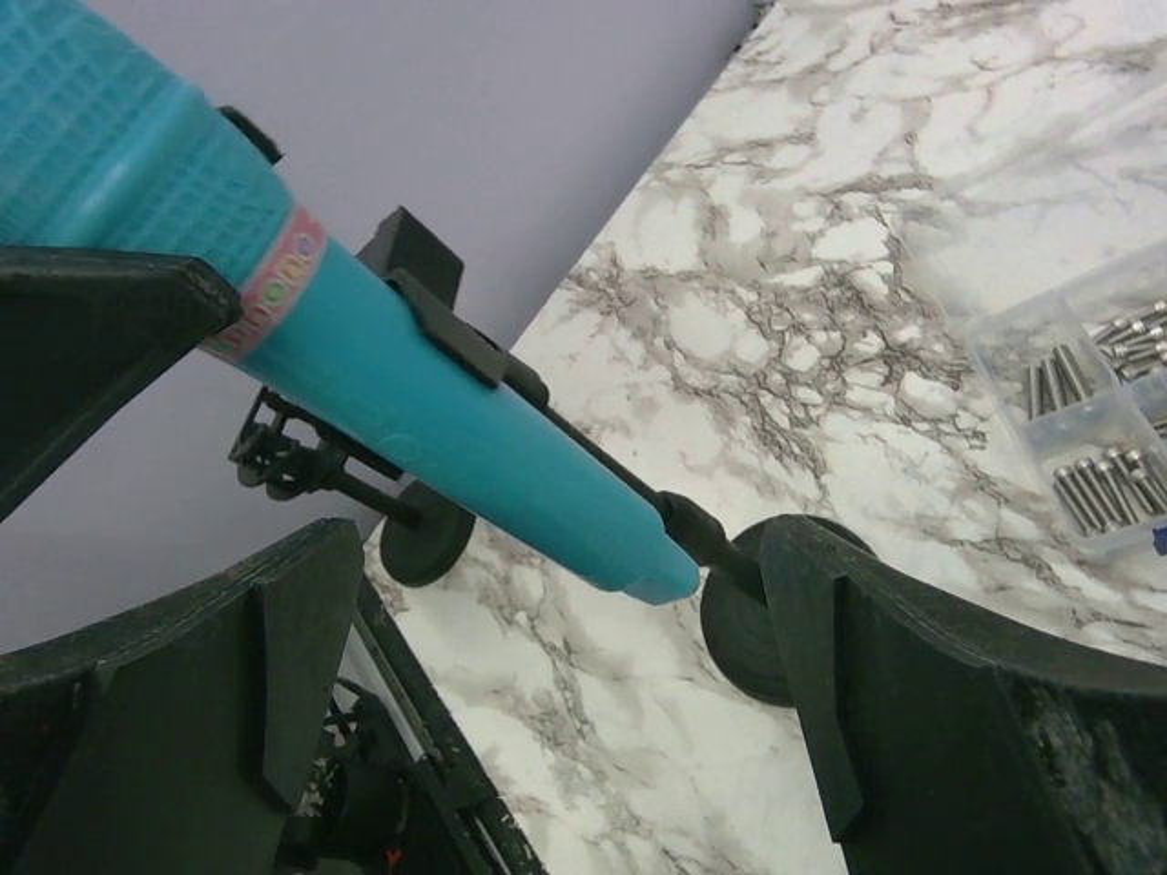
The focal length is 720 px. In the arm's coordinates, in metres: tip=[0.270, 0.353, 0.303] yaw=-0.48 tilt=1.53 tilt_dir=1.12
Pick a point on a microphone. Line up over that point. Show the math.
Microphone: at (119, 159)
Going straight down, the gripper lands at: (918, 780)
Error right in the picture ≈ -0.019 m
Error up in the picture ≈ 0.033 m
Picture right, in the arm's axes = (cos(yaw), sin(yaw)) = (cos(-0.48), sin(-0.48)) = (0.887, -0.462)
Picture up, in the arm's axes = (-sin(yaw), cos(yaw)) = (0.462, 0.887)
Move = error right × picture right + error up × picture up = -0.019 × (0.887, -0.462) + 0.033 × (0.462, 0.887) = (-0.002, 0.038) m
New position = tip + move = (0.270, 0.353) + (-0.002, 0.038) = (0.268, 0.391) m
Length of the move = √((-0.002)² + 0.038²) = 0.038 m
Lined up already (within 0.02 m)? 0.038 ≥ 0.02, so no
